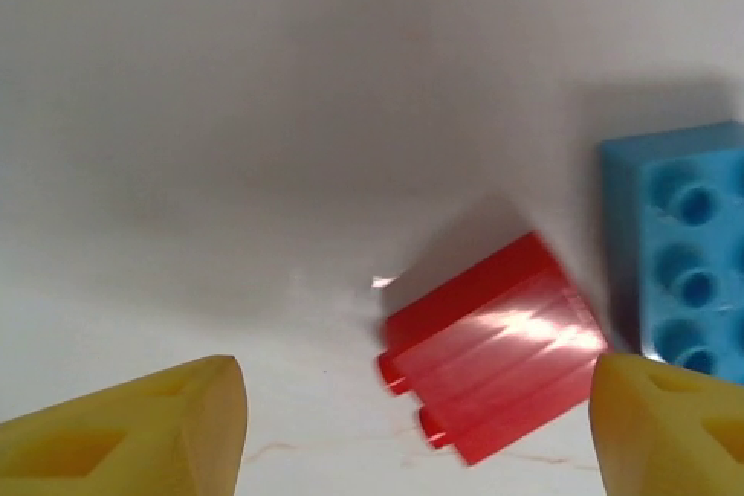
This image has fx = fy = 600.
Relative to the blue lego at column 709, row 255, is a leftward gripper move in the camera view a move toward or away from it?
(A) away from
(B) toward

A

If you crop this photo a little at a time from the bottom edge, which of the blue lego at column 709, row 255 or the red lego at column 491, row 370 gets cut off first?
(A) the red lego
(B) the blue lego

A

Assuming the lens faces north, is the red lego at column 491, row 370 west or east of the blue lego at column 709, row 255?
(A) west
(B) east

A

